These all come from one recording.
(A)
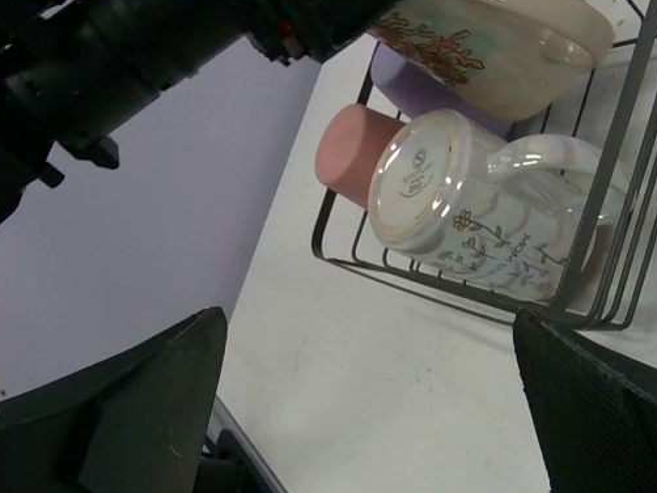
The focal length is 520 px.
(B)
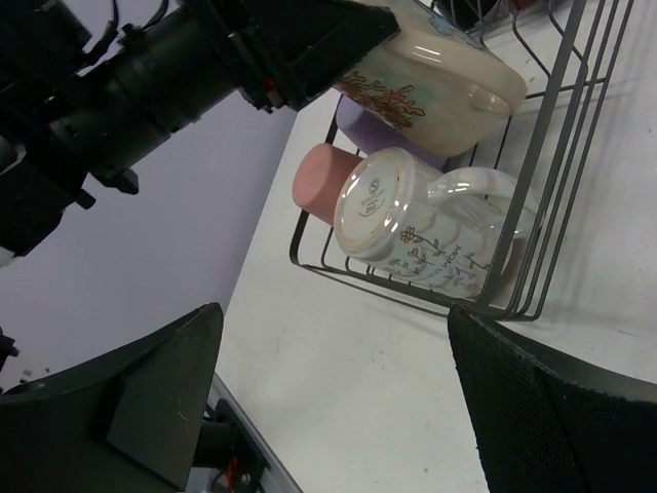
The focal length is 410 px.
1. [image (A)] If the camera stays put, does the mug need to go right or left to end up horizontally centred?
left
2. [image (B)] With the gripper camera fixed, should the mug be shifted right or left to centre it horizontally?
left
